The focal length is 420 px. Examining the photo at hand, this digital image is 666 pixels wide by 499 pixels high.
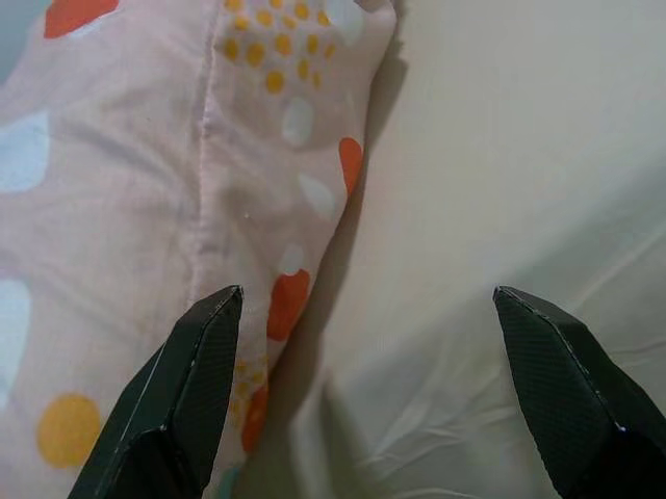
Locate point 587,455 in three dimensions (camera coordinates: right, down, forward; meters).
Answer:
(0.045, 0.037, 0.072)

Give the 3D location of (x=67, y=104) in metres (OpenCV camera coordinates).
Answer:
(-0.097, -0.051, 0.149)

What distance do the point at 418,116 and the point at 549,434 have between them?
0.194m

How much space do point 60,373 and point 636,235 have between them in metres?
0.191

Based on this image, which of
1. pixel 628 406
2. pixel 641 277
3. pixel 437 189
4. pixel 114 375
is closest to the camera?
pixel 628 406

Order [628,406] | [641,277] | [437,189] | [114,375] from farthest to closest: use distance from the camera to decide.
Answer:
1. [437,189]
2. [641,277]
3. [114,375]
4. [628,406]

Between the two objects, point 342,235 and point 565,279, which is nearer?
point 565,279

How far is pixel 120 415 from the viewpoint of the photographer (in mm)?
69

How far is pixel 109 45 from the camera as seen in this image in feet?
0.516

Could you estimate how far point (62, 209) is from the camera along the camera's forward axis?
0.134m

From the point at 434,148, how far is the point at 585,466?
0.584ft

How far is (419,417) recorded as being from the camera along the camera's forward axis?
0.586 ft

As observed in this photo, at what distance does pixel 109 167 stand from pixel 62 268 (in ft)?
0.119

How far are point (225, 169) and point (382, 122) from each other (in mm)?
134

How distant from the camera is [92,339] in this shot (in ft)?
0.381

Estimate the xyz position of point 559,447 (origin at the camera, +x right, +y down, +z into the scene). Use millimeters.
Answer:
(45, 40, 82)

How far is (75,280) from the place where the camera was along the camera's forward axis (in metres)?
0.123

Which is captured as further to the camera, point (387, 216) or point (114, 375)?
point (387, 216)

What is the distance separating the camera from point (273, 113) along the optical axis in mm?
175

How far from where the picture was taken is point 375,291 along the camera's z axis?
0.200 m

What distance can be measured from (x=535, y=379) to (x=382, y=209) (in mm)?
141

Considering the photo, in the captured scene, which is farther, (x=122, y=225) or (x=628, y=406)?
(x=122, y=225)

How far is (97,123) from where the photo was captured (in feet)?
0.466
